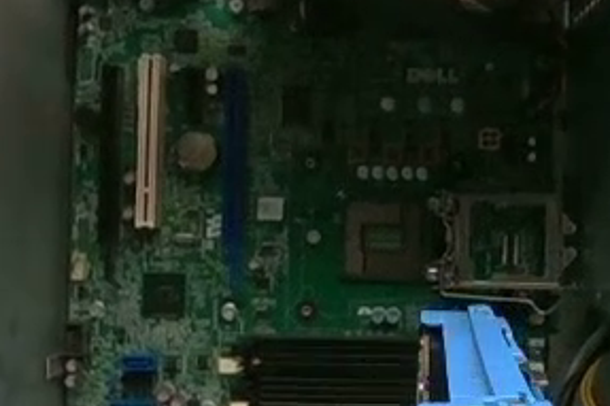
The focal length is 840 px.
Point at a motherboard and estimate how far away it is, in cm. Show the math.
Position in the image: (317, 168)
Edges: (73, 222), (570, 238)
Apparent size = √((570 − 73)² + (238 − 222)²) = 497 px
Real size ≈ 24.9 cm
Depth = focal length × real size / apparent size = 840 × 24.9 / 497 = 42.1 cm
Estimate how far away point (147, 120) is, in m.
0.414
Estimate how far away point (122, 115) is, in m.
0.422
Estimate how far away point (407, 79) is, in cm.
43.2
